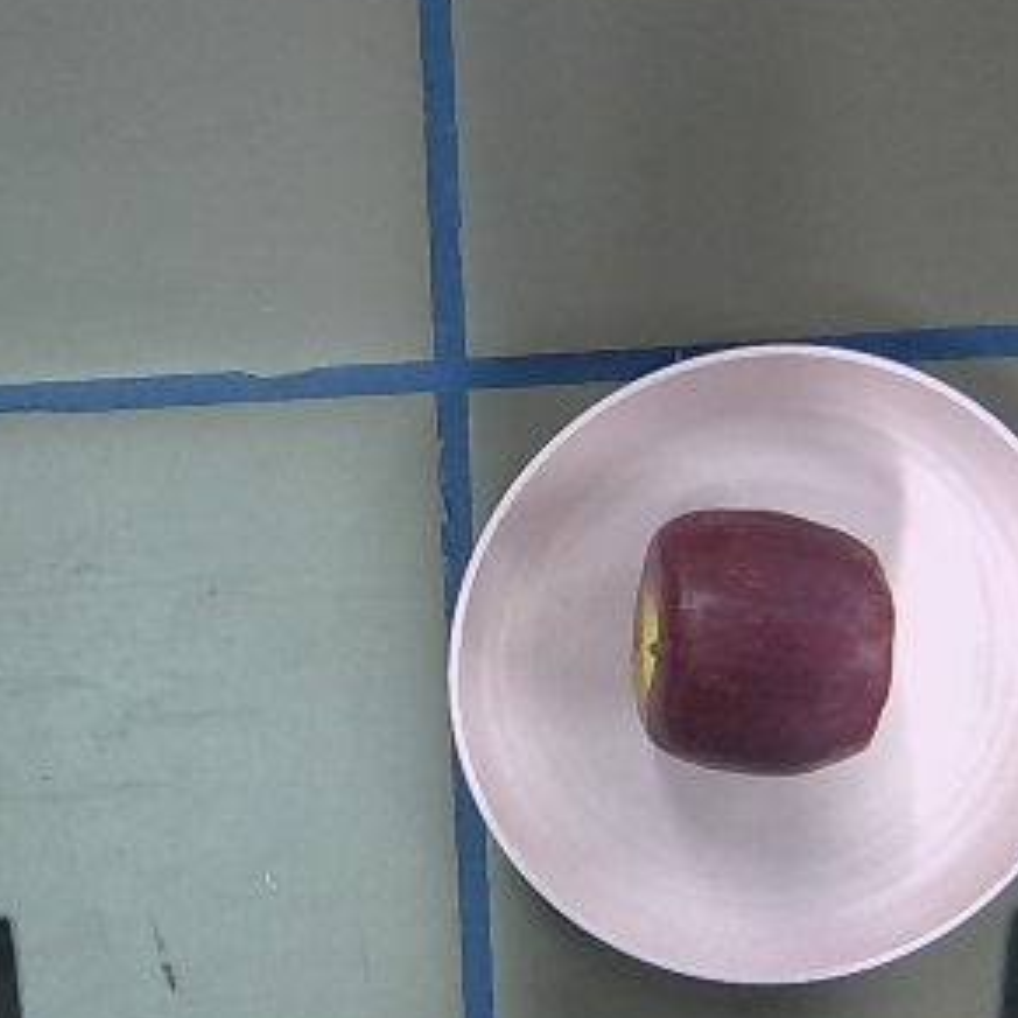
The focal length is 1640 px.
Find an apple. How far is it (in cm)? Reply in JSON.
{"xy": [767, 613], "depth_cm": 43.8}
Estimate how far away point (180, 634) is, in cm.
52.4
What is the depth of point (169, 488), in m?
0.516
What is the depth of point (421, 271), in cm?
50.3
